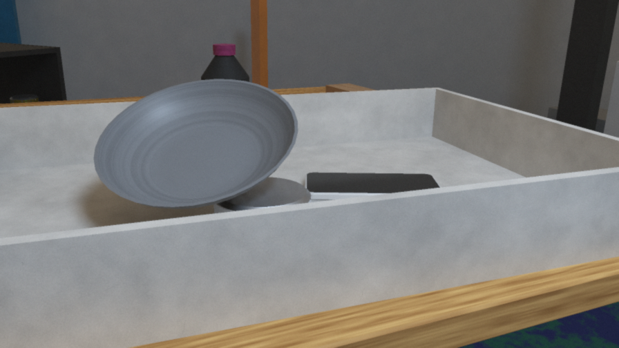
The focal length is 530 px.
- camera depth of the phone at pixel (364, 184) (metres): 0.567
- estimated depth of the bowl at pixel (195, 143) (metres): 0.510
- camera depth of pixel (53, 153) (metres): 0.636
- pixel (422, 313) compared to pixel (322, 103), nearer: pixel (422, 313)
